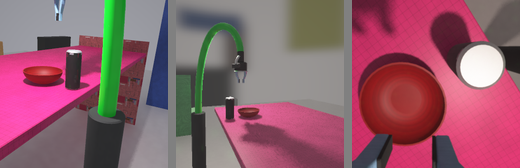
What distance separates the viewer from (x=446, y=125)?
0.343m

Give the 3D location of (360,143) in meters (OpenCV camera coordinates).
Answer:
(-0.156, 0.123, 0.348)

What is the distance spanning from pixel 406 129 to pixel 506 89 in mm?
204

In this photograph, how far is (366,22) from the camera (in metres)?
0.299

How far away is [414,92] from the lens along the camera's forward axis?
32.4 centimetres

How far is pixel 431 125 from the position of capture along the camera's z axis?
0.315 m

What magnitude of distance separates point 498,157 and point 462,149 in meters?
0.076

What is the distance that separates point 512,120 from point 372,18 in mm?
323

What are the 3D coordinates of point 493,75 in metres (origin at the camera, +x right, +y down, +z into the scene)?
(0.061, -0.009, 0.188)

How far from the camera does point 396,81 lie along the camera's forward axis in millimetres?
317

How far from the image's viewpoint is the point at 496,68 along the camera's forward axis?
18.6cm

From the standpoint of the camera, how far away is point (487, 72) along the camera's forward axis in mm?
187

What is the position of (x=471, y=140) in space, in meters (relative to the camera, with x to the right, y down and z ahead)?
(0.070, 0.114, 0.351)

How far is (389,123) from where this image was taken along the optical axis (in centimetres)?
32.3

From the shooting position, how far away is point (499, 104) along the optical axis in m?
0.337
